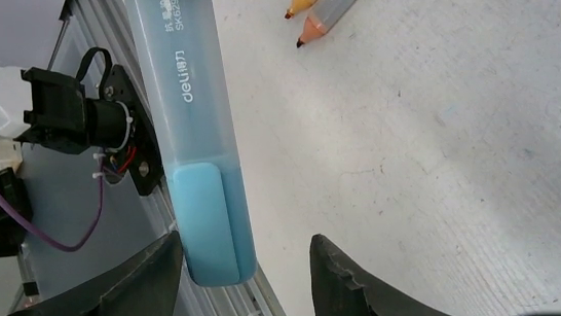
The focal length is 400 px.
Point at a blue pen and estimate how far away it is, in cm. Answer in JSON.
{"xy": [174, 26], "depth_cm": 10.6}
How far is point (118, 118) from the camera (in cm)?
51.2
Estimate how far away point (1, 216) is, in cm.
78.2
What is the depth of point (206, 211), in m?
0.121
